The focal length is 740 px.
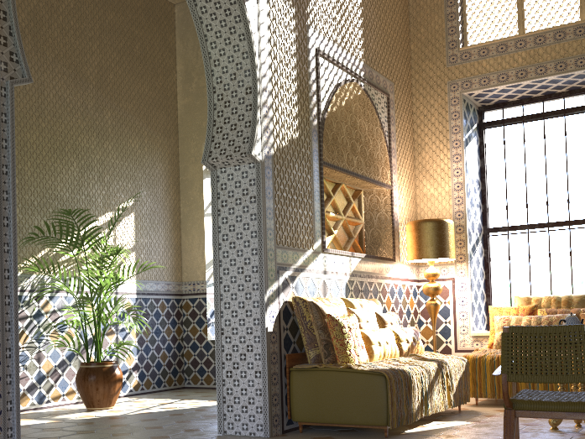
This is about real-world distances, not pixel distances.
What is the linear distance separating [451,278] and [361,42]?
405cm

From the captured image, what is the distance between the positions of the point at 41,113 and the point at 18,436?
27.1 ft

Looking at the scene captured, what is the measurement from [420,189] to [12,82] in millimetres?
8463

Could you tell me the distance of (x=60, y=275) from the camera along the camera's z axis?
11.6 m

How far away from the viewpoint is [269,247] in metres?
8.51

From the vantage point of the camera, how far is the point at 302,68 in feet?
31.6

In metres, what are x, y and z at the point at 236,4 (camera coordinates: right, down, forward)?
(-0.63, -2.37, 8.54)

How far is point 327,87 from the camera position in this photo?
33.6 feet

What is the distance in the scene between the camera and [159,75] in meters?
15.2

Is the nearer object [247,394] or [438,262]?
[247,394]

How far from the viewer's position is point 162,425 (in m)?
9.28

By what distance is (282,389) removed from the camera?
27.7 feet

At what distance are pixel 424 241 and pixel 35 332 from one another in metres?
6.19

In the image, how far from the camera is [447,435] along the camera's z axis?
798cm

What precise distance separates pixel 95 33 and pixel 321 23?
5347 mm

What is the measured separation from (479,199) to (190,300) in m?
5.97

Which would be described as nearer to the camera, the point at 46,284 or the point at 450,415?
the point at 450,415

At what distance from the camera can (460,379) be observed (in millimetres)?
9867

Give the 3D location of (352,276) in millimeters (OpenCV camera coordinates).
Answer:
(842, 798, 10380)

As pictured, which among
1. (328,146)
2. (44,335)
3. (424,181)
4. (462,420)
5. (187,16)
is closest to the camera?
(462,420)

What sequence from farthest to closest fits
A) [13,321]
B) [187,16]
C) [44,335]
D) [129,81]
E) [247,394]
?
1. [187,16]
2. [129,81]
3. [44,335]
4. [247,394]
5. [13,321]

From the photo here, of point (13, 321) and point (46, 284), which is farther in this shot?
point (46, 284)

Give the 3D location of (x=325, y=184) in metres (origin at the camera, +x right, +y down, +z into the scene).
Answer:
(0.45, -0.48, 10.49)
